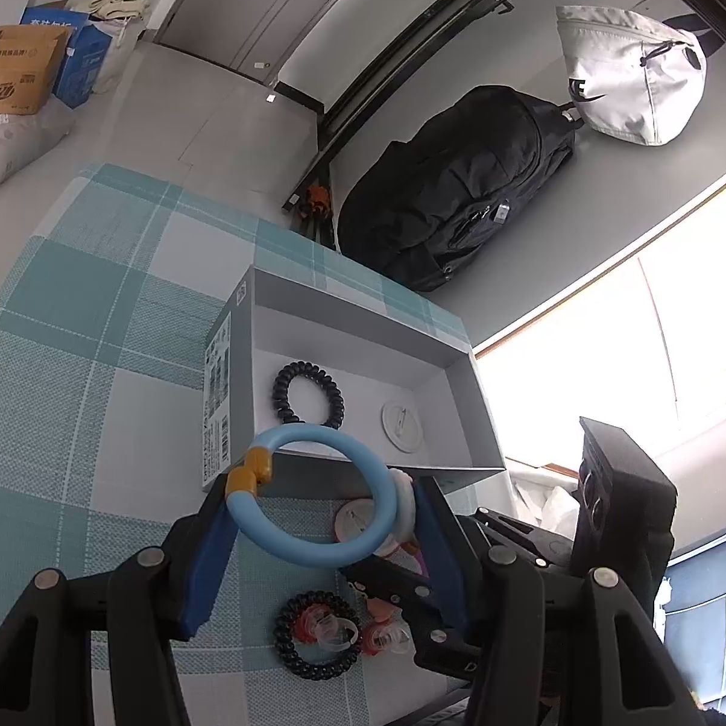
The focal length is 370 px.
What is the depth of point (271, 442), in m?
0.121
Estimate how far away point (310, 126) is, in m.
1.709
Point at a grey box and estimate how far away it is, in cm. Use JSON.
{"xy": [470, 398], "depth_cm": 26.3}
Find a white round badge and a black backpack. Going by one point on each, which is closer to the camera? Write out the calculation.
White round badge: at (401, 427), depth ≈ 27.8 cm
Black backpack: at (451, 181), depth ≈ 44.8 cm
Depths: 27.8 < 44.8
Closer: white round badge
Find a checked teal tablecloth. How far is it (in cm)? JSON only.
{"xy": [84, 356], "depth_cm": 16.1}
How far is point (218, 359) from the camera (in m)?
0.185
